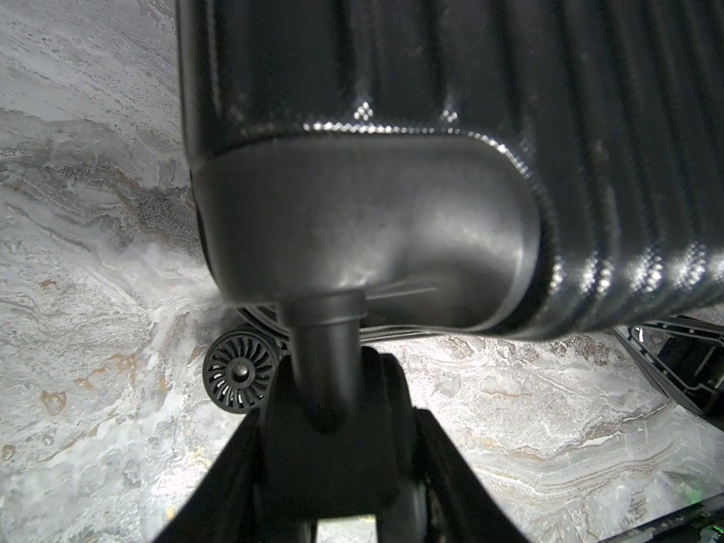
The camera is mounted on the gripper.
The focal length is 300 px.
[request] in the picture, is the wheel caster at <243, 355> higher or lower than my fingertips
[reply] higher
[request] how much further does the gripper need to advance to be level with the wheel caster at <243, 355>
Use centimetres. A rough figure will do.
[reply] 10
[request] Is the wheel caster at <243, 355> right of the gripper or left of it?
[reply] left
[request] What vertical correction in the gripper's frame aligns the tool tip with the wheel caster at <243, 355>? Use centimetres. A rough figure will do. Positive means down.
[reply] 6
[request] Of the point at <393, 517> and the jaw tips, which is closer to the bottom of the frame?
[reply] the point at <393, 517>
